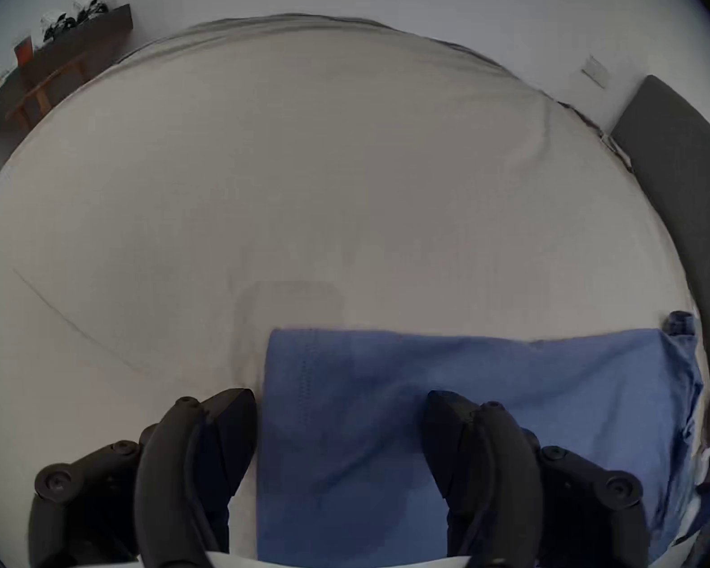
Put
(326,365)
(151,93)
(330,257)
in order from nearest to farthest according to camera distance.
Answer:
(326,365)
(330,257)
(151,93)

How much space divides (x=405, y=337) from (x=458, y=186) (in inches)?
5.04

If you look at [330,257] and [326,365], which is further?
[330,257]

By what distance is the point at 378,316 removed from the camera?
119 millimetres

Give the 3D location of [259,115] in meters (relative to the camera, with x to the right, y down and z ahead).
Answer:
(-0.083, -0.149, 0.184)

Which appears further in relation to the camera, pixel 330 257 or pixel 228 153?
pixel 228 153

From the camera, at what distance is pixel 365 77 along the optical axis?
0.856 ft

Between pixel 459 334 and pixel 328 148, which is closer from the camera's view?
pixel 459 334

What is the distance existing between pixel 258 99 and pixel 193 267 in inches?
7.61

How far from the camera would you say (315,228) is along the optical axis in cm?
13.5

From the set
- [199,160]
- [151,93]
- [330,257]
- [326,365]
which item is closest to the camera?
[326,365]

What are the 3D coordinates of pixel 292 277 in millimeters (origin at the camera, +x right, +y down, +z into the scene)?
(-30, -3, 120)

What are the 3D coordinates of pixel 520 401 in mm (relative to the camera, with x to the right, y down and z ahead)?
(101, 71, 124)

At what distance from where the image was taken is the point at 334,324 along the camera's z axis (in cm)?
11.4

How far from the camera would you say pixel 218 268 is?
0.380 ft

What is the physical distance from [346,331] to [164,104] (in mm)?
318

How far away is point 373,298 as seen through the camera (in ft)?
0.401

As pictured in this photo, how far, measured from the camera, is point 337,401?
10.6 centimetres

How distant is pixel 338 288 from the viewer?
0.122m

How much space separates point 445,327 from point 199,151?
0.678ft

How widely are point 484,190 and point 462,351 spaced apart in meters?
0.136

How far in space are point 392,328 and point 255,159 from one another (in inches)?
5.62

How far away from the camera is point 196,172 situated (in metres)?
0.143
